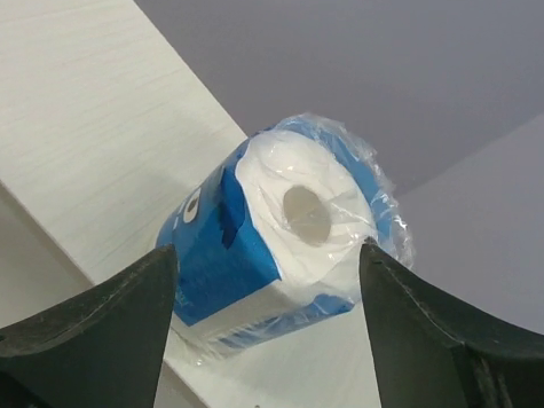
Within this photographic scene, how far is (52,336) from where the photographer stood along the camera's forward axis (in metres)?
0.079

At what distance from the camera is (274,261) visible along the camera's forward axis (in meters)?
0.208

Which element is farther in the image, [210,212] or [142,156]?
[142,156]

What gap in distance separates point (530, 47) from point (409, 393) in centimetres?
47.8

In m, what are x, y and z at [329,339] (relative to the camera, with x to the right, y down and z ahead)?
(0.047, 0.111, 0.368)

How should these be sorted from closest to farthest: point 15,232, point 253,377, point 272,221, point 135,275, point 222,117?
point 135,275, point 272,221, point 253,377, point 222,117, point 15,232

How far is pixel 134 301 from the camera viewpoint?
109 mm

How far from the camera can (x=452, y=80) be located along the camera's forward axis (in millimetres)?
498

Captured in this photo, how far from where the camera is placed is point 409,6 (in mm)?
448

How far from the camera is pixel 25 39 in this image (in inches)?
12.23

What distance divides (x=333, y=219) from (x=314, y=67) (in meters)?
0.331

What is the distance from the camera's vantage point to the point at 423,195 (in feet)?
1.963

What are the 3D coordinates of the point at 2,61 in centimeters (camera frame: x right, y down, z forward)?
(-17.5, -9.3, 29.3)

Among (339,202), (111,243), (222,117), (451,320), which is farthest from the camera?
(222,117)

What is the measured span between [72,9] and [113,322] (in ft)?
1.089

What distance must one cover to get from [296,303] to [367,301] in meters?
0.082

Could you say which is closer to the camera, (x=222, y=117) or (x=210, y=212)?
(x=210, y=212)

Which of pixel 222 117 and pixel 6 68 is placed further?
pixel 222 117

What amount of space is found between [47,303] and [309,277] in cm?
41.5

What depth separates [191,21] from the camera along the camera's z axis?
1.638ft

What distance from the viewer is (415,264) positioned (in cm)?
56.5

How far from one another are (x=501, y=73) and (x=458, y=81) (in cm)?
4.4

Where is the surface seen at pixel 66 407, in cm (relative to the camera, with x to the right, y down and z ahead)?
(-3.4, 3.4, 7.5)
